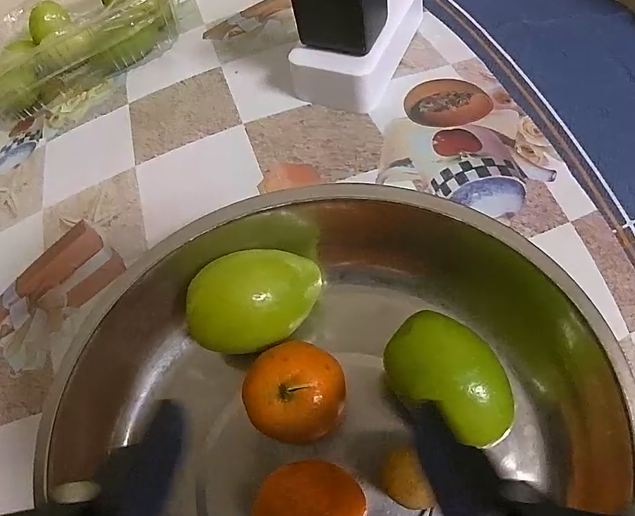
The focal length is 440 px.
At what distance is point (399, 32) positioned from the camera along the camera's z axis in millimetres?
225

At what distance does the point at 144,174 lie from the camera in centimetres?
22.4

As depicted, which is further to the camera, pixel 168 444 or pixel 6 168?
pixel 6 168

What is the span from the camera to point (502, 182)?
0.20 m

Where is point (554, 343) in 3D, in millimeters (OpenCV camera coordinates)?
(92, 31, 146)

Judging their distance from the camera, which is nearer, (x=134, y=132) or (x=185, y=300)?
(x=185, y=300)

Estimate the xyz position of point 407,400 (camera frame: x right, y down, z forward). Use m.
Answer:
(0.032, 0.049, 0.142)

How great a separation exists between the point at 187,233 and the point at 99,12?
279 mm

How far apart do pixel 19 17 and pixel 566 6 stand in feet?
1.53

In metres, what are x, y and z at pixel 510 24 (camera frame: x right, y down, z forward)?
(0.138, -0.169, 0.255)

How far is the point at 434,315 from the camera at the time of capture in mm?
145

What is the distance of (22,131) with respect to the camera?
0.26 metres

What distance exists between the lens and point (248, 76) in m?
0.25

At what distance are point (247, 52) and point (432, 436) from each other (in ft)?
0.84

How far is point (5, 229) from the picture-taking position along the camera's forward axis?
221mm

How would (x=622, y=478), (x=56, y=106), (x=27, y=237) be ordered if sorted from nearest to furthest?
(x=622, y=478)
(x=27, y=237)
(x=56, y=106)

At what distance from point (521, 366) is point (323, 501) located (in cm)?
9.3

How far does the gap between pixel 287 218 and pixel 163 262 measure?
5.2 centimetres

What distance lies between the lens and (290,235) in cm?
17.3

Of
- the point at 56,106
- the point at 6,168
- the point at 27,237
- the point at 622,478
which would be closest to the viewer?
the point at 622,478

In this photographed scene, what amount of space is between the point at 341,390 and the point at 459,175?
12.0 cm

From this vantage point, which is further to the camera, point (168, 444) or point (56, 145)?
point (56, 145)

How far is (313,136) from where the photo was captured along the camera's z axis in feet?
0.73
